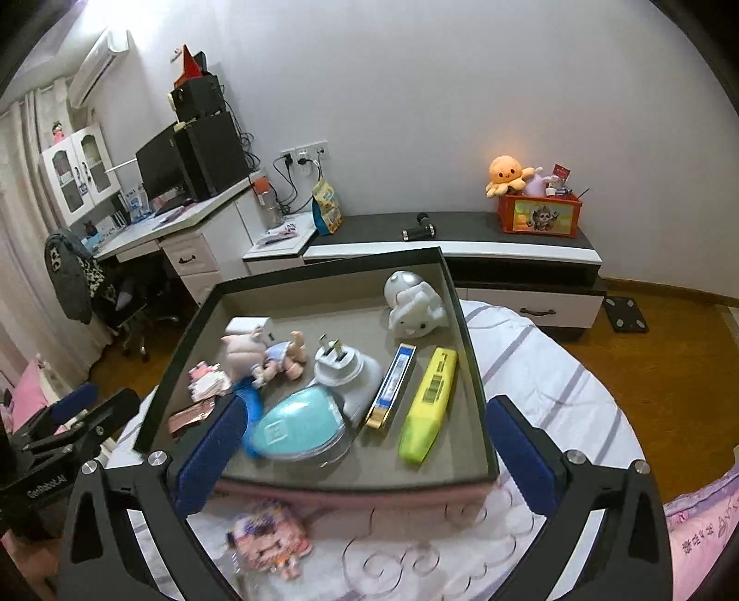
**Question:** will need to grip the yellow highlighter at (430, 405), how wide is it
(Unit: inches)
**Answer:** I'd estimate 1.1 inches.

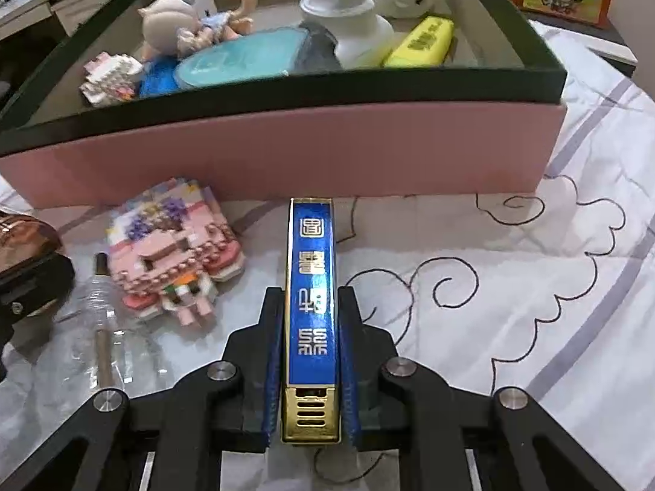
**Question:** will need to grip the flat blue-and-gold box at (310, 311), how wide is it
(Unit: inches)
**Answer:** I'd estimate 0.5 inches.

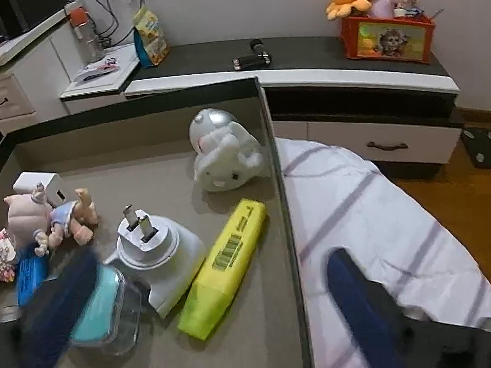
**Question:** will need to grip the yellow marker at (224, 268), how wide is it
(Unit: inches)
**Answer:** I'd estimate 1.1 inches.

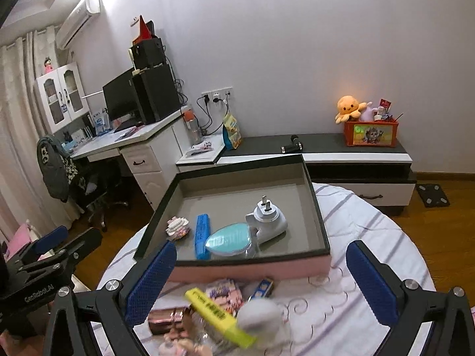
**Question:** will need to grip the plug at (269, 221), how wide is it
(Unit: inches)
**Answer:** I'd estimate 1.9 inches.

